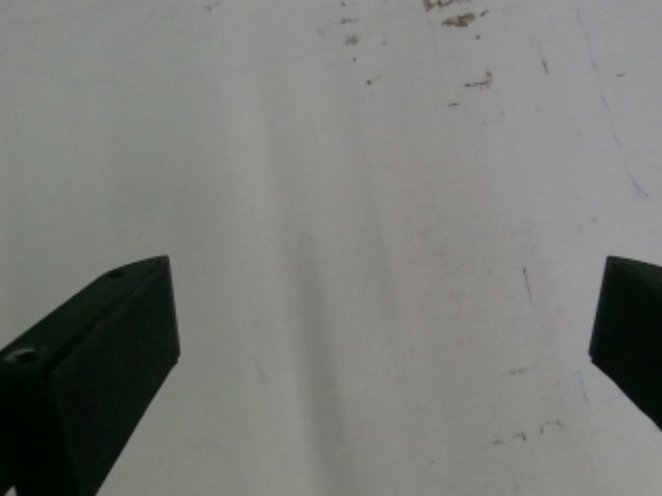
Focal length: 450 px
- the spot at (x=518, y=401) distance from lens: 19.6 cm
- the spot at (x=247, y=120) distance from lens: 20.7 cm
- the spot at (x=129, y=342) distance from lens: 7.7 cm
